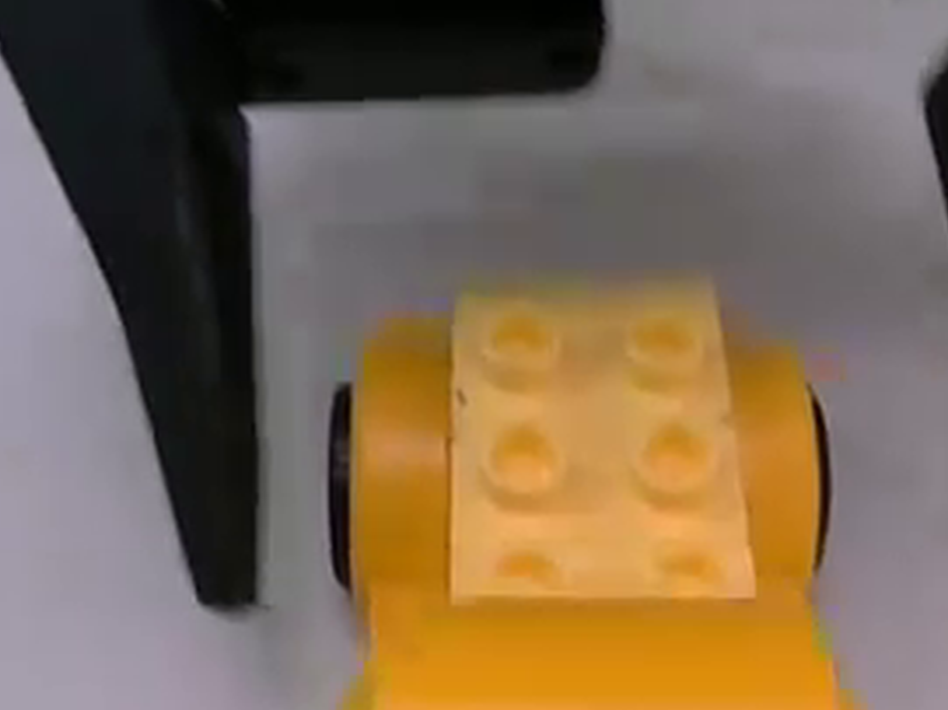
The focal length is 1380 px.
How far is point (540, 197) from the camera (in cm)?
22.9
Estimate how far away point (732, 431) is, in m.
0.15
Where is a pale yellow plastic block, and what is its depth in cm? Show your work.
Pixel: (592, 445)
Opposite edges: (453, 442), (736, 442)
Span in the image = 736 − 453 = 283 px
True span ≈ 3.1 cm
Distance from the camera = focal length × true span ÷ span in the image = 1380 × 3.1 ÷ 283 = 15.1 cm
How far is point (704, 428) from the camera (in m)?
0.15
